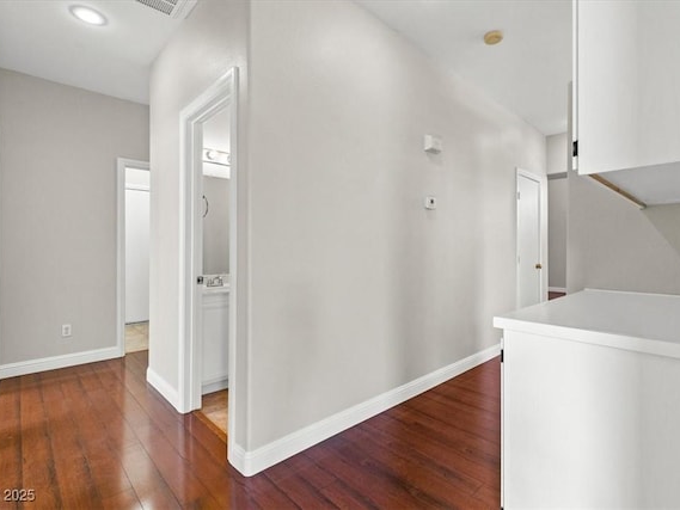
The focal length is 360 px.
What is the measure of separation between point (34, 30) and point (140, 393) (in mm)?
2864

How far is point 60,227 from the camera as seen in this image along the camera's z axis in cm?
359

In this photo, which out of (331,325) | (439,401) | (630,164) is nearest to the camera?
(630,164)

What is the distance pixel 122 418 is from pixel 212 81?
89.4 inches

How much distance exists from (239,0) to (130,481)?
8.21 ft

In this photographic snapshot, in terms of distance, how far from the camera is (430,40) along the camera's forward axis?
2783 millimetres

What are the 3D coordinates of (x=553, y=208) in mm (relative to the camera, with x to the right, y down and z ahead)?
(4051, -881, 6724)

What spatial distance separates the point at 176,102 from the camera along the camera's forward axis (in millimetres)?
2694

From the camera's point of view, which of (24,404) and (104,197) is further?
(104,197)

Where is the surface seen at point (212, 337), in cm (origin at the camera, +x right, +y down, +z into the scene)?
(-102, 66, 293)

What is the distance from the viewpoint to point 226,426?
93.2 inches

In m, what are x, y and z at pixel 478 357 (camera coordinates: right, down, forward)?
(1.35, 1.00, 3.49)

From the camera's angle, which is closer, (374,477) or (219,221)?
(374,477)

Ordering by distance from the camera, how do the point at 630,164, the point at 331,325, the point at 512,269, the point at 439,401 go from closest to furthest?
the point at 630,164 → the point at 331,325 → the point at 439,401 → the point at 512,269

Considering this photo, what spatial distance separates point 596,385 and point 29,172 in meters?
4.46

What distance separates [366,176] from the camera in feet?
7.96

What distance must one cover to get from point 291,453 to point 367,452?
1.39ft

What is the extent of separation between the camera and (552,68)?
10.6 ft

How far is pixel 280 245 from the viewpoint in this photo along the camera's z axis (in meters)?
1.95

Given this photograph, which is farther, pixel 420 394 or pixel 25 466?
pixel 420 394

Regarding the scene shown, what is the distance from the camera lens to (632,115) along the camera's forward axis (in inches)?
36.6

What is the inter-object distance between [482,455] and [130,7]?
140 inches

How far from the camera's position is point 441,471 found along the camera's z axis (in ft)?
6.02
